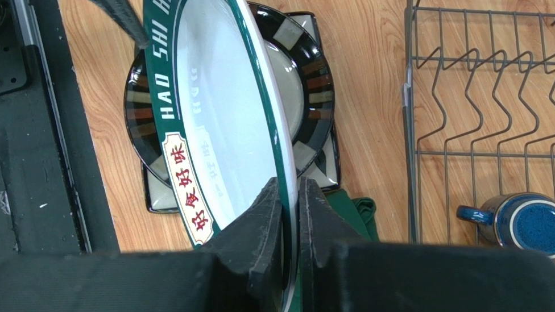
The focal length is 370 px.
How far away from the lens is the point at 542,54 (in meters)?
0.428

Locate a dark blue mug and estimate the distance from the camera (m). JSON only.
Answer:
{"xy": [529, 222], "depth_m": 0.308}

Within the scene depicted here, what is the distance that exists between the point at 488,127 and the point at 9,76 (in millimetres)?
560

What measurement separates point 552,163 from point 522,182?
4.0 centimetres

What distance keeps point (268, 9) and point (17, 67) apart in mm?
299

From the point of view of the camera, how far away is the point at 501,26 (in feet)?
1.424

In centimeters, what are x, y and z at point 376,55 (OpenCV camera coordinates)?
(11.9, -12.1, 43.3)

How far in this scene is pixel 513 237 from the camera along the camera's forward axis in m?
0.310

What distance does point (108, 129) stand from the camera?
42.7cm

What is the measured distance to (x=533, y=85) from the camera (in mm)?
423

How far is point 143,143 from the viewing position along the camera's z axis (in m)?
0.385

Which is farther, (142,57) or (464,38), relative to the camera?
(464,38)

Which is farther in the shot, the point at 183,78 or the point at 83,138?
the point at 83,138

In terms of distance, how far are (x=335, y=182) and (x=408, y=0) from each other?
0.237m

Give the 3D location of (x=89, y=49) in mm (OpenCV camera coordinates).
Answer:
(-224, -128, 440)

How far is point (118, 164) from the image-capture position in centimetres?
42.1

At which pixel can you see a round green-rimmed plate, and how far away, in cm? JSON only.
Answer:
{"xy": [213, 128], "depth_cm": 21.8}

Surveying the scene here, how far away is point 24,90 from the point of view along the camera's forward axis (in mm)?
432

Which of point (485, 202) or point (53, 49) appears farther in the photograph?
point (53, 49)

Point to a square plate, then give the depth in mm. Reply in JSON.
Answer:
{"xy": [155, 193], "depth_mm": 397}

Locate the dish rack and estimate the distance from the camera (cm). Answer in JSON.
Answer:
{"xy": [521, 86], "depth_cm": 41.9}
